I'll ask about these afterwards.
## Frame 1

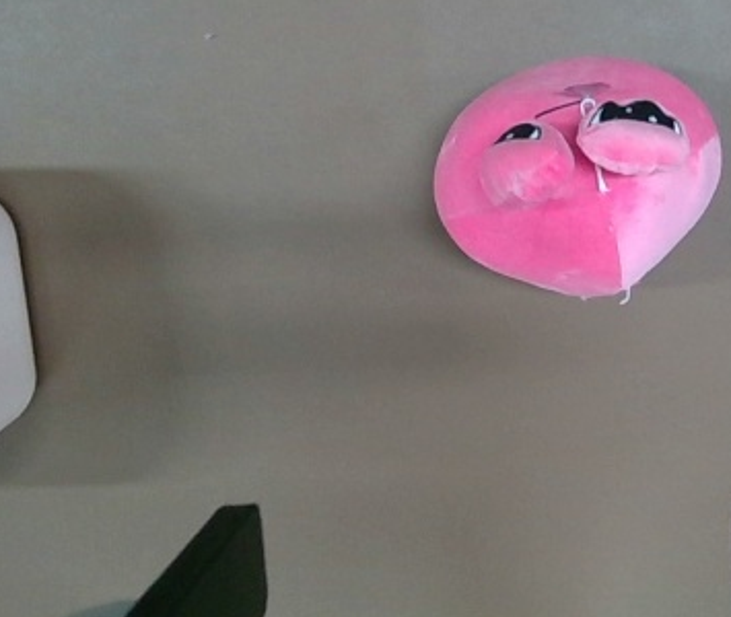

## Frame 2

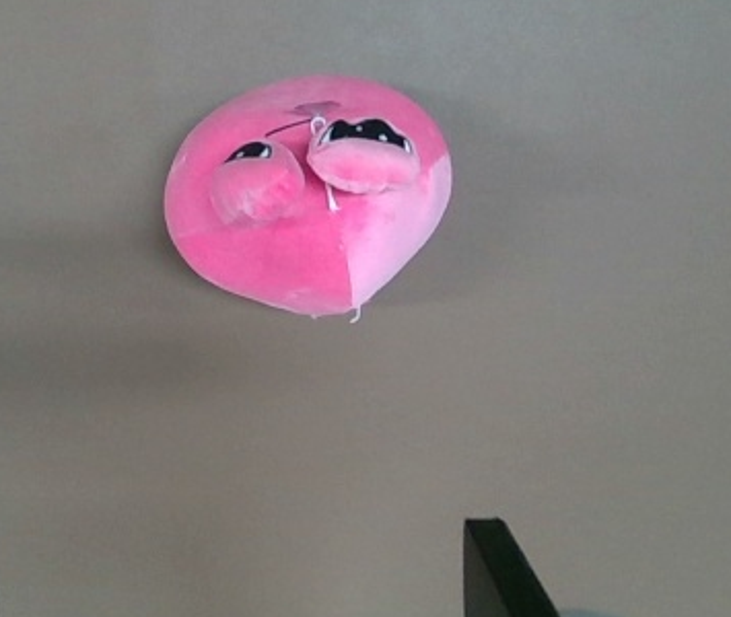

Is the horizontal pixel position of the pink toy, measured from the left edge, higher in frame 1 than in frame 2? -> Yes.
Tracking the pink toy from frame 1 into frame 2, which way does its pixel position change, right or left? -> Left.
